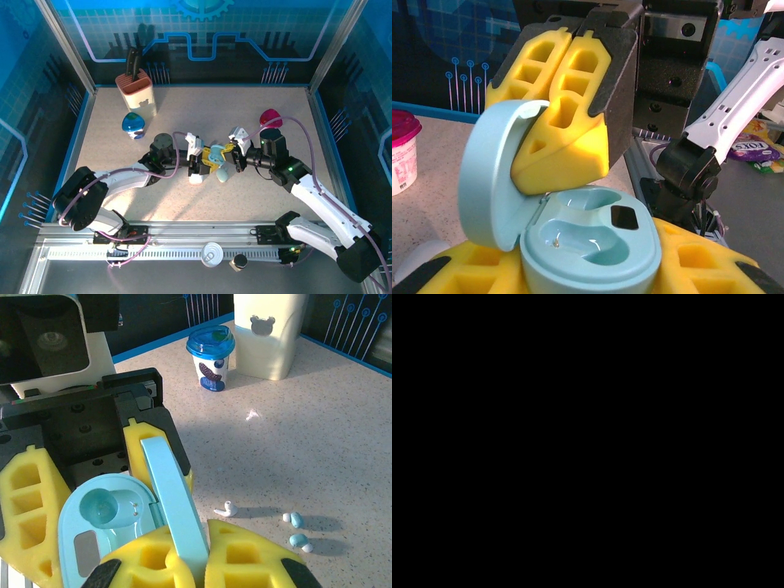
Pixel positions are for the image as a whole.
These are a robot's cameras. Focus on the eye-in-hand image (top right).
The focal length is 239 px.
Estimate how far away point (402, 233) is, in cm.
31.2
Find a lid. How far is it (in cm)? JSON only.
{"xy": [490, 177], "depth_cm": 4.7}
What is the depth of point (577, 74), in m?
0.09
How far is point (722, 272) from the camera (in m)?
0.06
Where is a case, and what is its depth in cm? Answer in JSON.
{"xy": [595, 244], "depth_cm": 6.8}
